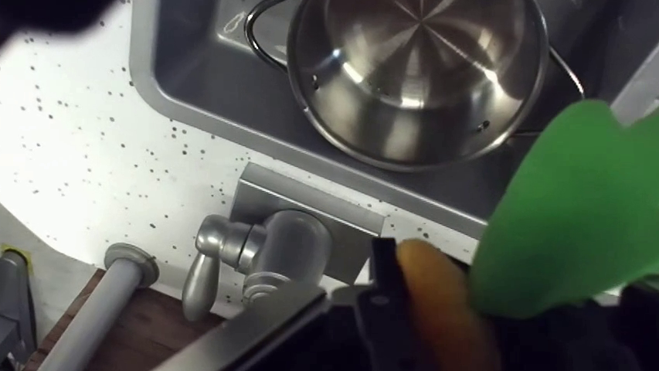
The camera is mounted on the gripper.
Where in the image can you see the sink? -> (x=214, y=86)
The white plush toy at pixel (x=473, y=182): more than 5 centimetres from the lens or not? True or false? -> The camera can't see the white plush toy from here.
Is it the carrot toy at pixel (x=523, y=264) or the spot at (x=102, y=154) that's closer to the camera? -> The carrot toy at pixel (x=523, y=264)
